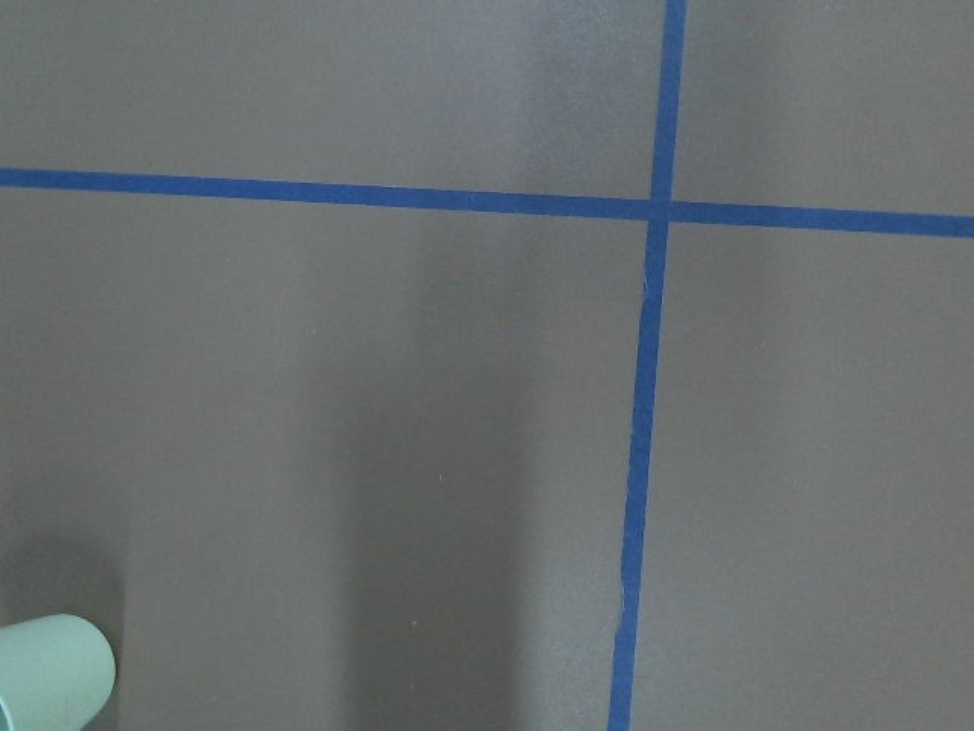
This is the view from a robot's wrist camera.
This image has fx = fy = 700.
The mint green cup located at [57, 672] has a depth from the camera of 0.320 m.
